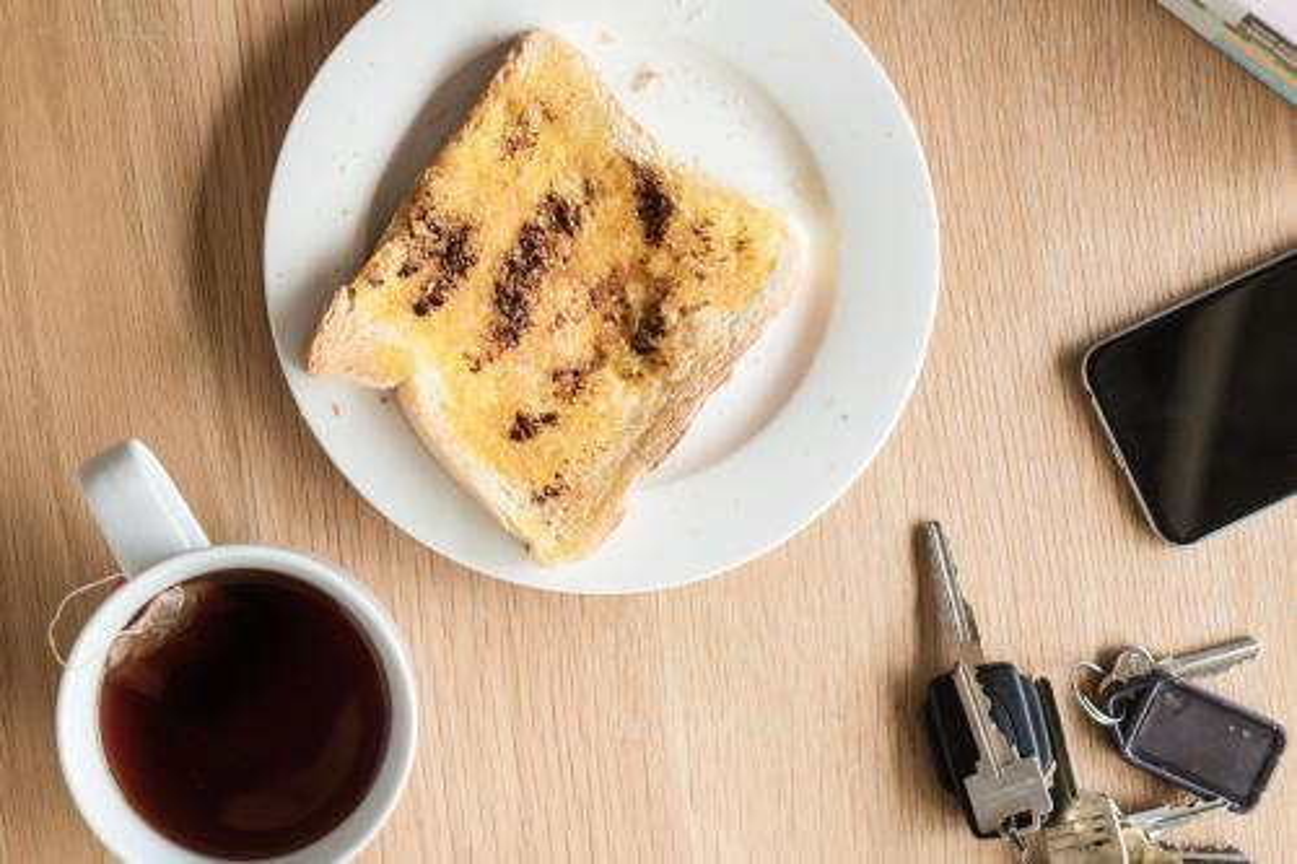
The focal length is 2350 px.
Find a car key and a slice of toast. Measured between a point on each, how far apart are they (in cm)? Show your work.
Car key: pixel (984, 720), depth ≈ 75.2 cm
Slice of toast: pixel (559, 302), depth ≈ 72.6 cm
Offset across the image ≈ 18.9 cm
Depth offset = 75.2 − 72.6 = 2.6 cm
Distance = √(offset across the image² + depth offset²) = √(18.9² + 2.6²) = 19.1 cm
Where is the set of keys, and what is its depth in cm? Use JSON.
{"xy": [1036, 753], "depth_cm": 76.1}
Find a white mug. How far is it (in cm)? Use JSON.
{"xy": [162, 566], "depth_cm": 65.7}
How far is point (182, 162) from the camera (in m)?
0.742
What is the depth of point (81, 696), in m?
0.679
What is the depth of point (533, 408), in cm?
73.0
